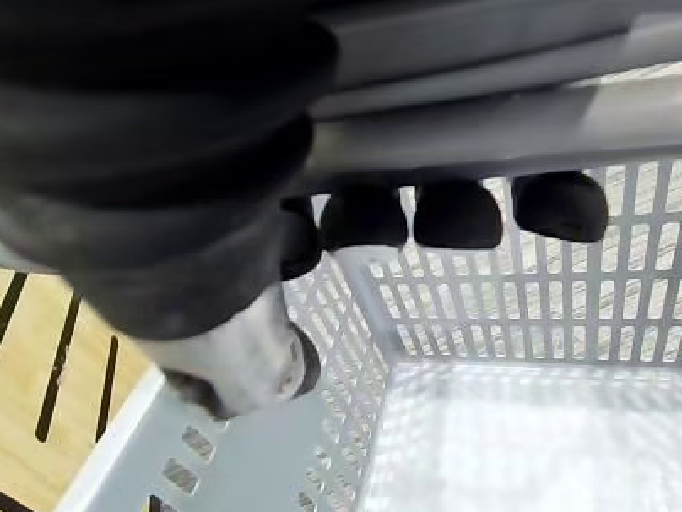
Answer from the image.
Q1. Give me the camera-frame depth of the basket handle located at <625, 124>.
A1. Around 6.8 centimetres

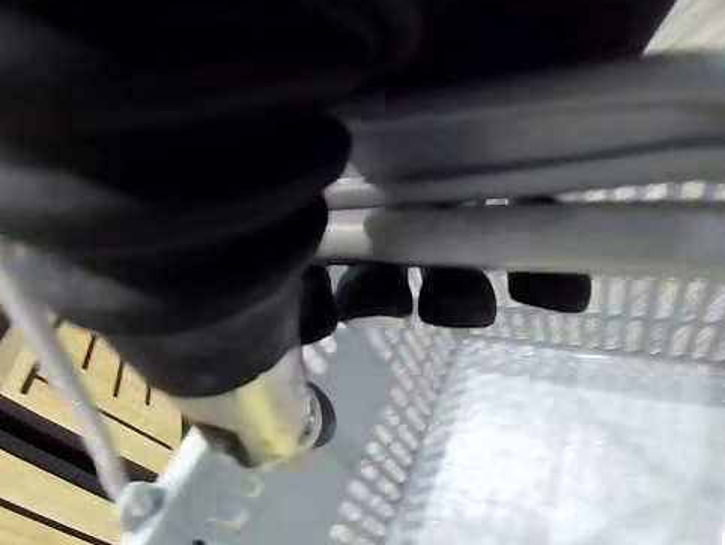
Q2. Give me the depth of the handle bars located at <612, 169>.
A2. Around 6.9 centimetres

